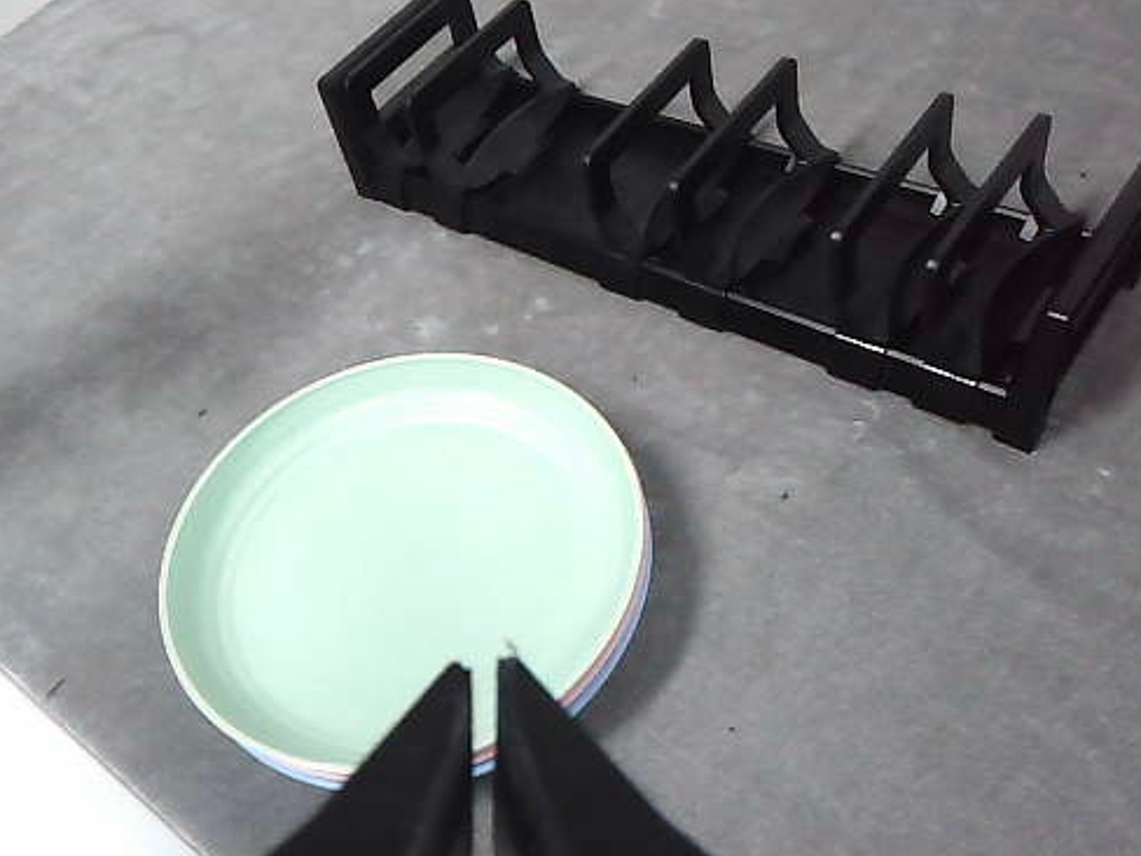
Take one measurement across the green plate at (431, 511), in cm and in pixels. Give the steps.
Physical size ≈ 20.2 cm
Edges: (160, 599), (646, 528)
Apparent size = √((646 - 160)² + (599 - 528)²) = 491 px
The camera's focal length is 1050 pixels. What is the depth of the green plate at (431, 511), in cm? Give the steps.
Distance from the camera = focal length × physical size / apparent size = 1050 × 20.2 / 491 = 43.2 cm
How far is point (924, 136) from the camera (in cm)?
46.2
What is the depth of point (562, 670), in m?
0.401
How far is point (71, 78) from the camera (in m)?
0.809
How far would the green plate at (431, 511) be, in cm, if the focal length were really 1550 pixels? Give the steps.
Distance from the camera = focal length × physical size / apparent size = 1550 × 20.2 / 491 = 63.8 cm
